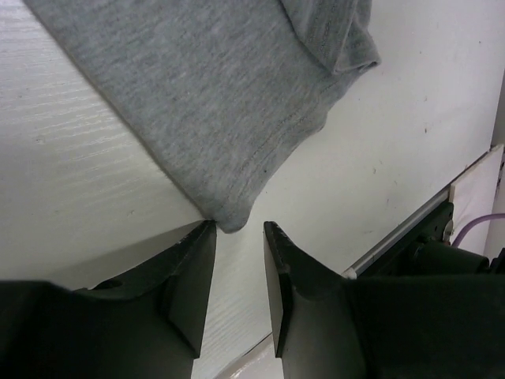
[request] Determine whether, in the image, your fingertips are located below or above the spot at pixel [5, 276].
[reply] above
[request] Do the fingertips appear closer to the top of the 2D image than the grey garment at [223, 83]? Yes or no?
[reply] no
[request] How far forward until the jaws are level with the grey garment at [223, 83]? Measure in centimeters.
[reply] 4.6
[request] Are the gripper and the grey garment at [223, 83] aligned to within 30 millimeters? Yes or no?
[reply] no
